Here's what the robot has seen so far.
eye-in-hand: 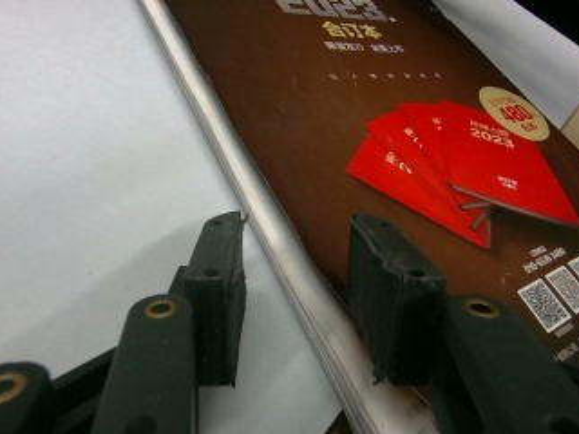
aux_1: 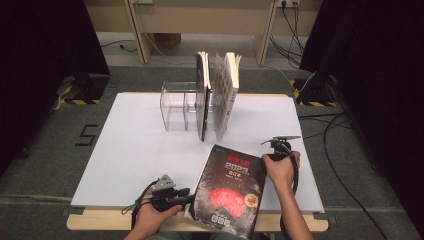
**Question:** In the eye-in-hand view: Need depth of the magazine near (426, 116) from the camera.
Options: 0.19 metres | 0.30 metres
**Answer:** 0.19 metres

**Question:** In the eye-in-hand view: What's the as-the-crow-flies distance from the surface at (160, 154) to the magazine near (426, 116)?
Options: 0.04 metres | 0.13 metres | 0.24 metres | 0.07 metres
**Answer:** 0.13 metres

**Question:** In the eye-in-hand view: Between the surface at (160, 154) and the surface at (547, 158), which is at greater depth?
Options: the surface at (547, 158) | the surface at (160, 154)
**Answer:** the surface at (547, 158)

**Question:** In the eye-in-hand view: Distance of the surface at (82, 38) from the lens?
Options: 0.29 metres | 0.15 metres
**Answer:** 0.15 metres

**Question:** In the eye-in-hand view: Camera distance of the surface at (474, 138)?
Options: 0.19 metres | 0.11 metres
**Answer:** 0.19 metres

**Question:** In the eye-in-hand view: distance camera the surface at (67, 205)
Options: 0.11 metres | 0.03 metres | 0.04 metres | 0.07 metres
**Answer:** 0.11 metres

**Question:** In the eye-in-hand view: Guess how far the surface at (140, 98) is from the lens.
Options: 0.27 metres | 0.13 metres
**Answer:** 0.13 metres

